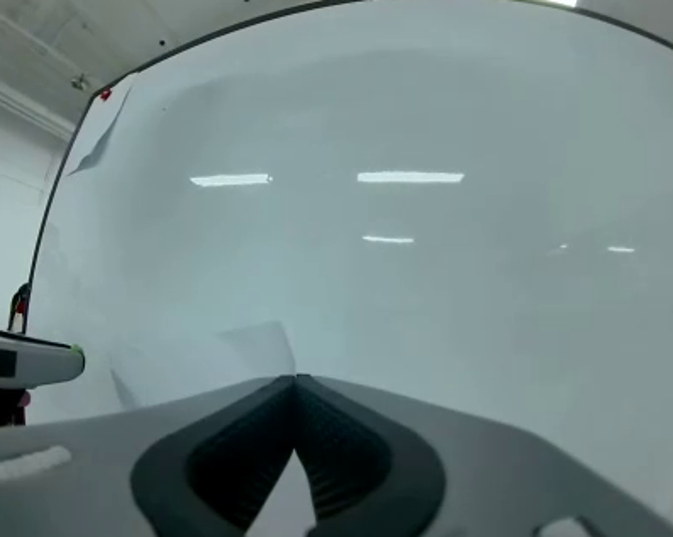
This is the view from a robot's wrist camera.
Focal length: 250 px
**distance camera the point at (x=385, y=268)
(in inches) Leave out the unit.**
7.5

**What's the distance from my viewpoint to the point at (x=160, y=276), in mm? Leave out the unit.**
222

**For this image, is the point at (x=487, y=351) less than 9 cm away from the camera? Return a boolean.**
false

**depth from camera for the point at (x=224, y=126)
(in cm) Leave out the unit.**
24.1

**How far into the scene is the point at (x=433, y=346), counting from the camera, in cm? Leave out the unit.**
17.6

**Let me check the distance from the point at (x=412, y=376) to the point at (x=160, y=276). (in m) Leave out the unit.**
0.245

